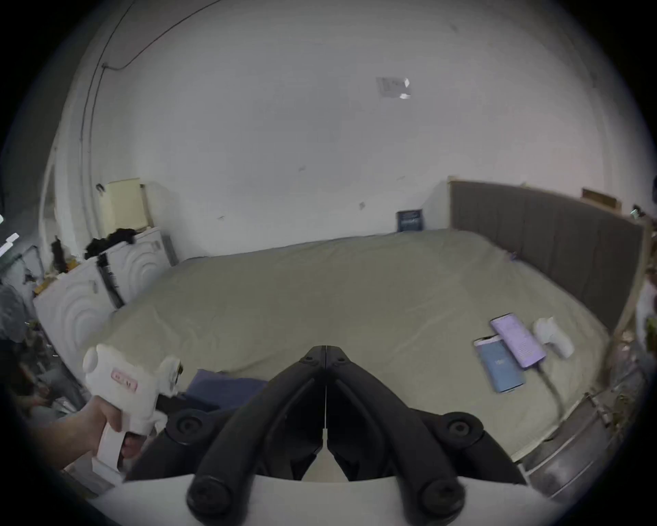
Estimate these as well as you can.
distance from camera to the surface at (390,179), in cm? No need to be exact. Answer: Close to 110 centimeters.
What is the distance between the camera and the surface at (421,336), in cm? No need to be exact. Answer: The camera is 38 centimeters from the surface at (421,336).
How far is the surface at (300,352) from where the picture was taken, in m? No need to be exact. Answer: The camera is 0.40 meters from the surface at (300,352).
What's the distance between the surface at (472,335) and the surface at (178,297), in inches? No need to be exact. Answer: Estimated: 42 inches.
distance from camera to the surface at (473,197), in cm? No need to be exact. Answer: It's about 78 centimeters away.
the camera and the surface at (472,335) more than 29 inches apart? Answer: no
